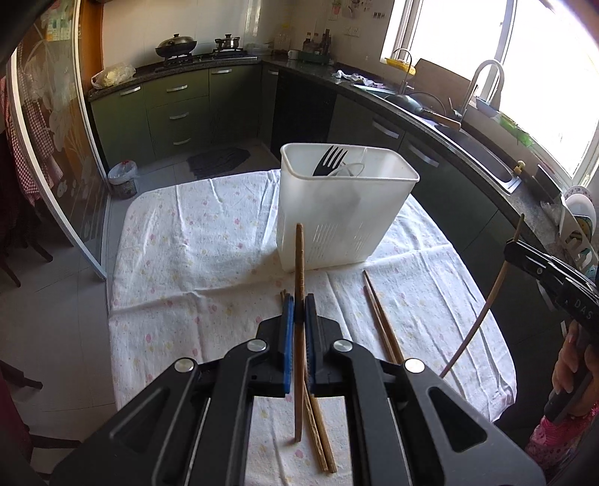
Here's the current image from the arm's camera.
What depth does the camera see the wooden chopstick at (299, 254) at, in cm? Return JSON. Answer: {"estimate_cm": 14.2}
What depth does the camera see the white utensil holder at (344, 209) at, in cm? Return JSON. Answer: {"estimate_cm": 23.0}
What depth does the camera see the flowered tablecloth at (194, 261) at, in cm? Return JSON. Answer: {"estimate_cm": 30.2}
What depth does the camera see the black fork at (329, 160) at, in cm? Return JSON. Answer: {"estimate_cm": 24.1}
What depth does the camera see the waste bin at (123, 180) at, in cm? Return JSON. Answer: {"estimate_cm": 122.2}
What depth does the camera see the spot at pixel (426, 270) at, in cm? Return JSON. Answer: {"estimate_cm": 34.7}
